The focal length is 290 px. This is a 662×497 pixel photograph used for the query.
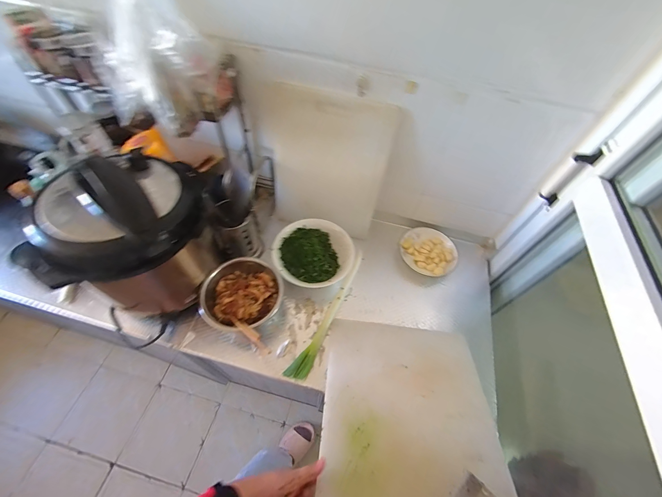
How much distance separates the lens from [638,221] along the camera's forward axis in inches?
19.68

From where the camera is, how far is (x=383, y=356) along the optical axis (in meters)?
0.669

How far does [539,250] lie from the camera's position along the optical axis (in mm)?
734

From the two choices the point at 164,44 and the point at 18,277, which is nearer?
the point at 164,44

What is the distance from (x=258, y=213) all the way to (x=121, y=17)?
21.84 inches

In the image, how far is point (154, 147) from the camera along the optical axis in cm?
80.0

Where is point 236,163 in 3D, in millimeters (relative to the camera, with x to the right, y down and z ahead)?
(-277, -250, 839)

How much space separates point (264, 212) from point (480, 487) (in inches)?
33.94

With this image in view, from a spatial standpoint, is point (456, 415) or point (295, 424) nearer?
point (456, 415)

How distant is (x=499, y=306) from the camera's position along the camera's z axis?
0.892m

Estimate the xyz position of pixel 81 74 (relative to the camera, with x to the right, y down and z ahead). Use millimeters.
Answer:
(-578, -404, 663)

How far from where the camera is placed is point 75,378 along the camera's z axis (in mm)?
1386

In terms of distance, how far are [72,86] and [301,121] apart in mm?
572

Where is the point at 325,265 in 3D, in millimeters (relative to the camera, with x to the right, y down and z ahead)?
(-16, 48, 786)

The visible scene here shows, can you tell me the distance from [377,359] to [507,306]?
481mm

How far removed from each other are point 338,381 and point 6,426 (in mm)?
1699

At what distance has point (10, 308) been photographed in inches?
59.01

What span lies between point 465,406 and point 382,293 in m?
0.331

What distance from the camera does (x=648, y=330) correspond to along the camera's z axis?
1.310 feet

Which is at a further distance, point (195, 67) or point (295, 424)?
point (295, 424)

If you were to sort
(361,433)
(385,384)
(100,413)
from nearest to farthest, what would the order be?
(361,433)
(385,384)
(100,413)

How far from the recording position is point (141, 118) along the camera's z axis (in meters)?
0.670

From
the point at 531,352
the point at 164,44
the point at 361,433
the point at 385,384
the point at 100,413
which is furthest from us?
the point at 100,413
